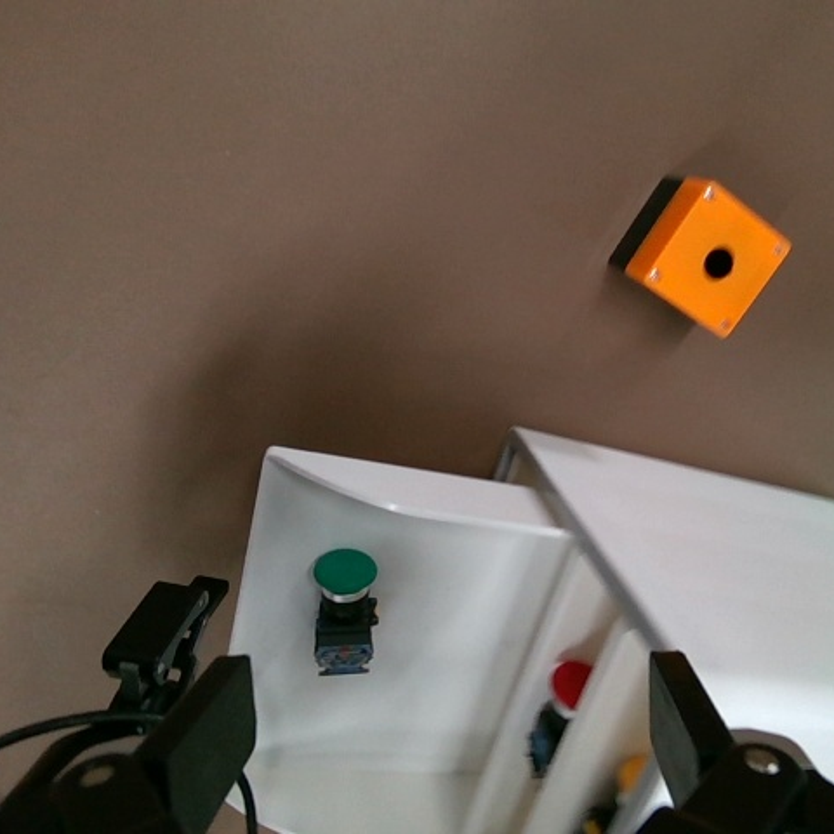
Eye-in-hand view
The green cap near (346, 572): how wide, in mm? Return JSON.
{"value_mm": 38}
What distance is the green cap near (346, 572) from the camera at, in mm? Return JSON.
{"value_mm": 420}
